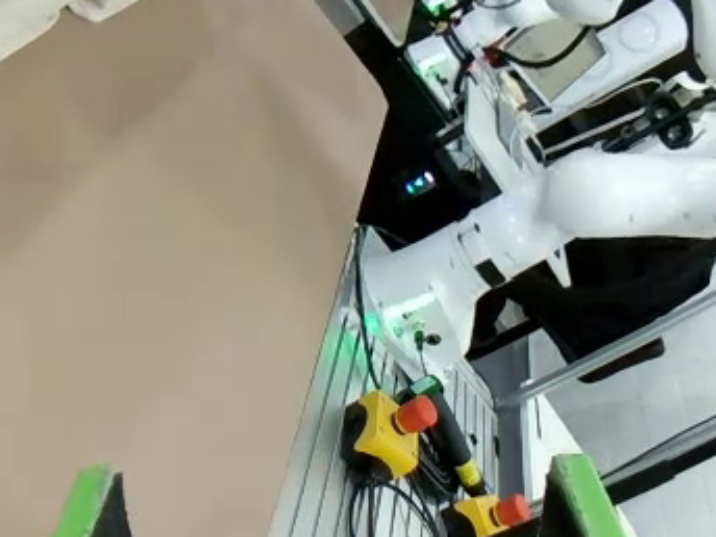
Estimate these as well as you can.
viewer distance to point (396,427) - 85 centimetres
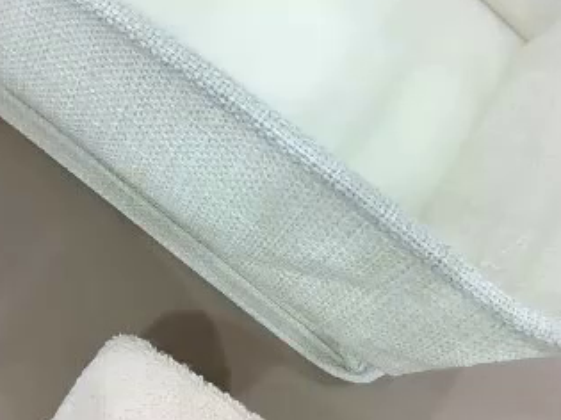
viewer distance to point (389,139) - 28 centimetres
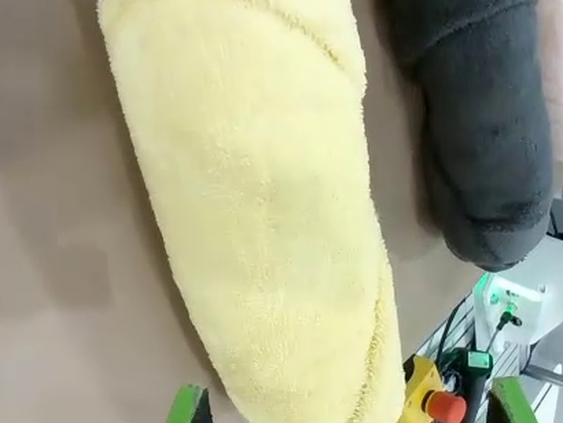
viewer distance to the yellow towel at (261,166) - 14 centimetres
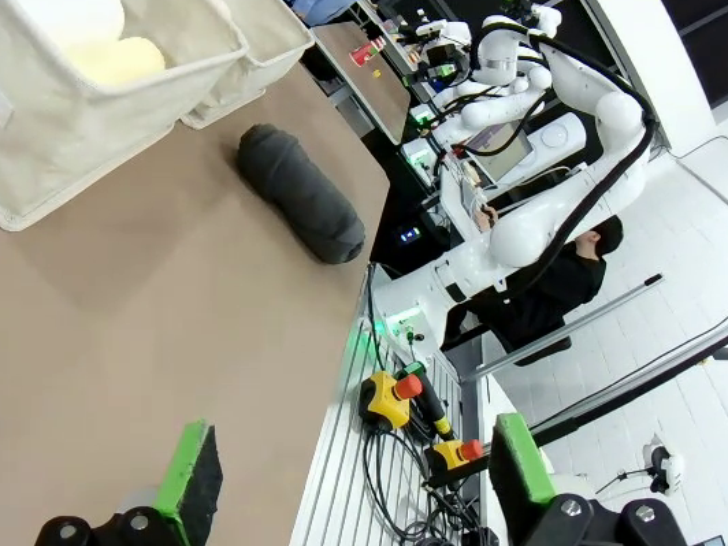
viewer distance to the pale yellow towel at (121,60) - 38 centimetres
